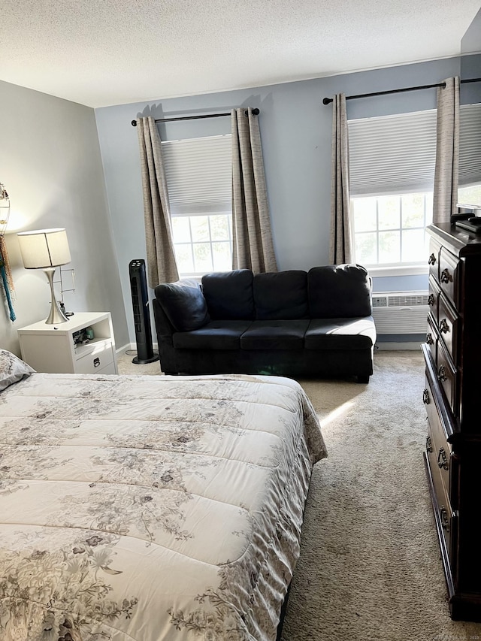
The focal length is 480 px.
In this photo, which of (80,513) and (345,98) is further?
(345,98)

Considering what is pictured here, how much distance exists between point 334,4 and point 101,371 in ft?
10.2

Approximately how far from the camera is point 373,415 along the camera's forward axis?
134 inches

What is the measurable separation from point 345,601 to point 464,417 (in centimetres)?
89

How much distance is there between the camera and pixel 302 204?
476 cm

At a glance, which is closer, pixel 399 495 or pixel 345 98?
pixel 399 495

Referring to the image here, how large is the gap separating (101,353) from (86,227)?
1.48 meters

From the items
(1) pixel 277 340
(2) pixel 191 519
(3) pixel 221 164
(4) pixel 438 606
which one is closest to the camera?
(2) pixel 191 519

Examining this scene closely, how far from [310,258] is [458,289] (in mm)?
3373

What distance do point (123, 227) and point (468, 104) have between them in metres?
3.52

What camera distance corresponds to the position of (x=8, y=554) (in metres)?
1.38

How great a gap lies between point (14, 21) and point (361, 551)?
3.24 meters

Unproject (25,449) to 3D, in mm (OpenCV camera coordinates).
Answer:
(-892, 537, 2002)

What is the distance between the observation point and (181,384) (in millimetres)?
2592

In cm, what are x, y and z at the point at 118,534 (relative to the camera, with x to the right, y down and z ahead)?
(-36, 63, 142)

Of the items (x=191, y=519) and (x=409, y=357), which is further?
(x=409, y=357)

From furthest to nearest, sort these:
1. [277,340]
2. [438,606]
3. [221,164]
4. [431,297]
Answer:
1. [221,164]
2. [277,340]
3. [431,297]
4. [438,606]

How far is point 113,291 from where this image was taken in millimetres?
5281

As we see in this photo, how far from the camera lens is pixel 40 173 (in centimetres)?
417

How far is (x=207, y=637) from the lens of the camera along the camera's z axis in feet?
3.89

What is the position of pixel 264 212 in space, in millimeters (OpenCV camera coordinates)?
(232, -1060, 4719)

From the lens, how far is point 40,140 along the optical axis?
4172 mm

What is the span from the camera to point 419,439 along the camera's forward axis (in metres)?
3.02
